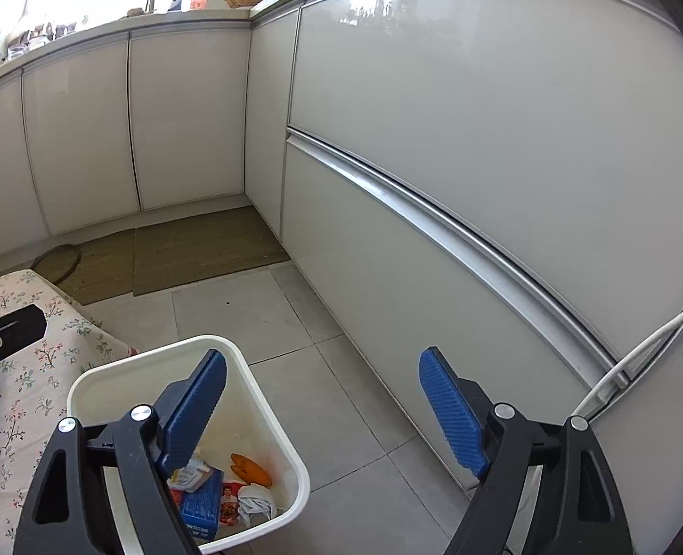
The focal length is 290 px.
Relative to the camera, the spot at (434, 93) sits at a depth of 26.7 cm.
Relative to the camera, the spot at (313, 228) sits at a depth of 59.5 cm.
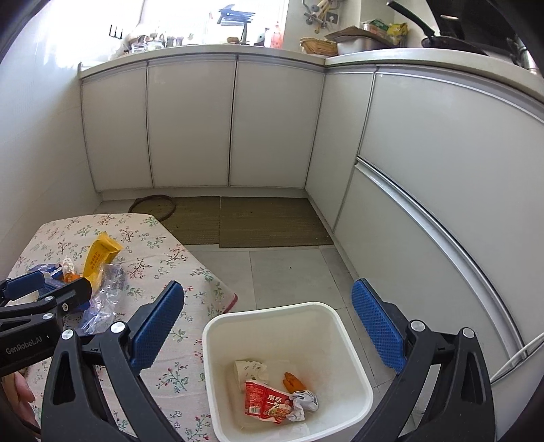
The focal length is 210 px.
Relative to the camera, the spot at (369, 176) sits at a depth of 56.7 cm.
Relative to the camera, the spot at (396, 68) sits at a depth of 36.5 cm.
